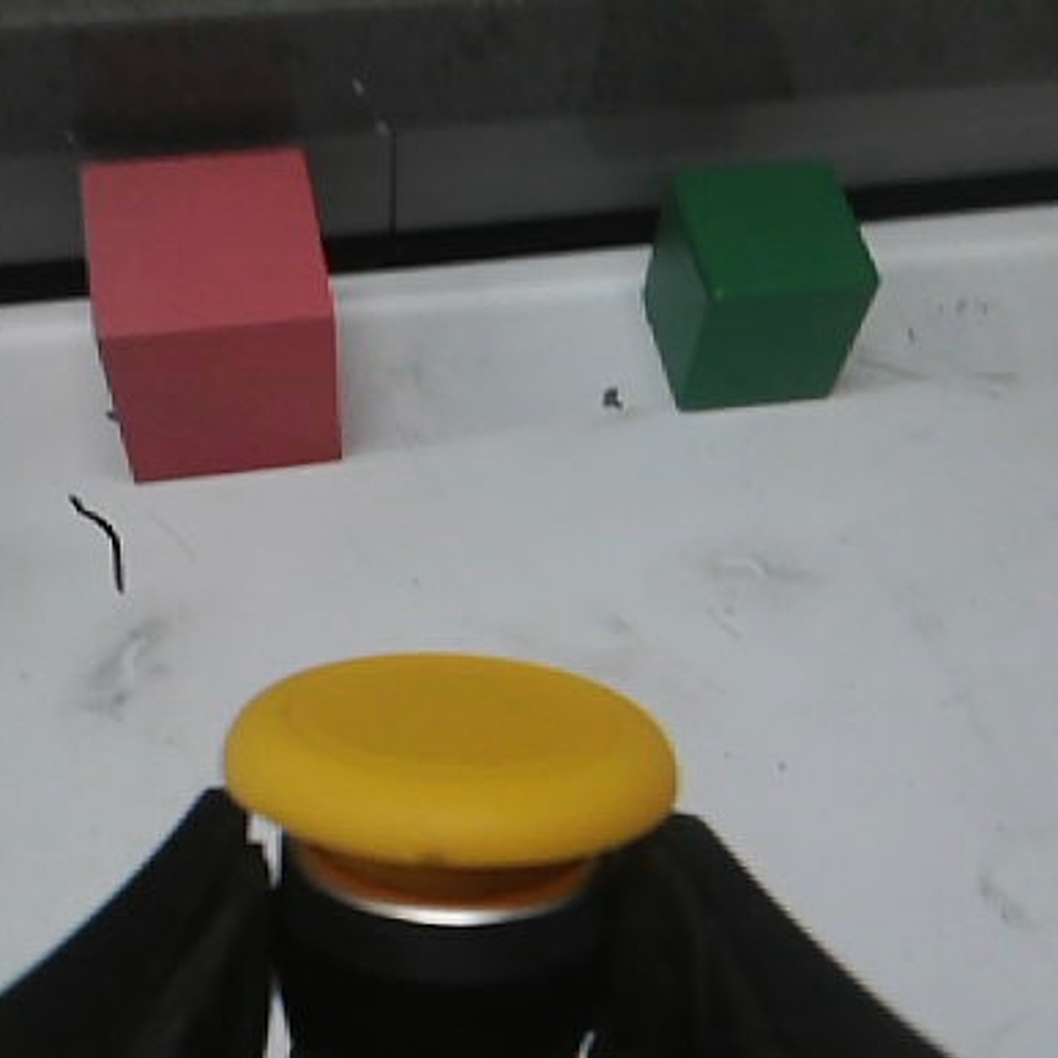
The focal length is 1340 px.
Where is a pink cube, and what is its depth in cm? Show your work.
Position in the image: (203, 244)
Endpoints: (195, 156), (230, 468)
Apparent size = sqrt((230 - 195)**2 + (468 - 156)**2) = 314 px
True size ~ 8.3 cm
Depth = focal length * true size / apparent size = 1340 * 8.3 / 314 = 35.4 cm
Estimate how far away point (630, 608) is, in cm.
36.7
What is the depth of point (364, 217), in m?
0.416
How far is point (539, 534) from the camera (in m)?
0.378
